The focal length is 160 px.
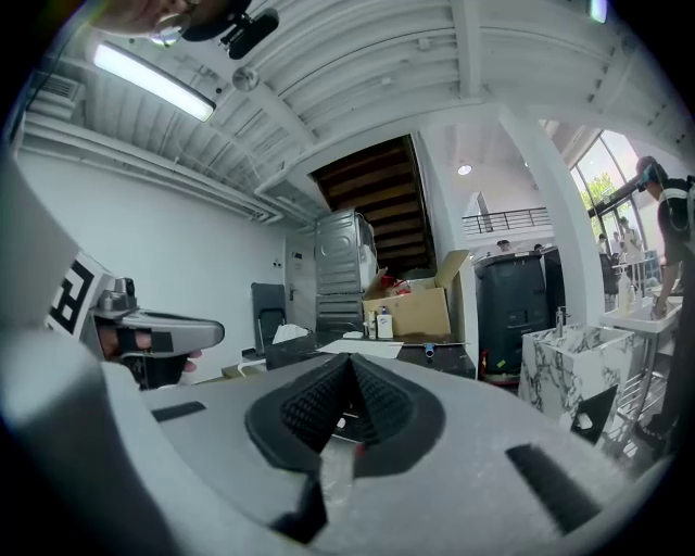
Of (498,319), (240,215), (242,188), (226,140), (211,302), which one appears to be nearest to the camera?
(498,319)

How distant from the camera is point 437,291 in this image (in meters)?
0.88

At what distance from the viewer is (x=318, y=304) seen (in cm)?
159.2

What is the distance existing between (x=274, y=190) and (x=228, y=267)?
138.7cm

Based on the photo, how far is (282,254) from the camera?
3.12 metres

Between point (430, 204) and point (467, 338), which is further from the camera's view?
point (430, 204)

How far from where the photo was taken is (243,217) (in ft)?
8.18

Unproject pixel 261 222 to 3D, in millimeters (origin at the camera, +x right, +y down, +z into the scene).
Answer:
(-1598, -941, 2708)

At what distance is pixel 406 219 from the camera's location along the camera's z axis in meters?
2.37

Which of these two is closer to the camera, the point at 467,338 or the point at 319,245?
the point at 467,338

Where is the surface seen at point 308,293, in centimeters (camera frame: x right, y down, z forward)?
(-87.2, 44.2, 350.6)

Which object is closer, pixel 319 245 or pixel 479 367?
pixel 479 367

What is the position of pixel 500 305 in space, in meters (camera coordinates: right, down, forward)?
(1.125, 0.239, 0.949)

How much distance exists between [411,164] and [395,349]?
2.01 metres

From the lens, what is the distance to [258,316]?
7.425 feet

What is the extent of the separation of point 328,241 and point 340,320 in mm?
781

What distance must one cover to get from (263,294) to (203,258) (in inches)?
41.15

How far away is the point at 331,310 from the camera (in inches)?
59.87

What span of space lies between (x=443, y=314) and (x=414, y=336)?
21.9cm

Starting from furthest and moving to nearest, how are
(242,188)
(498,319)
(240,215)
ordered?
(240,215), (242,188), (498,319)

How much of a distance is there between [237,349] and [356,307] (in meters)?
2.03

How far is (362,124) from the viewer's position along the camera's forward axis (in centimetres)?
125.6

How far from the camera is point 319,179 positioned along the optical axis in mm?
2036
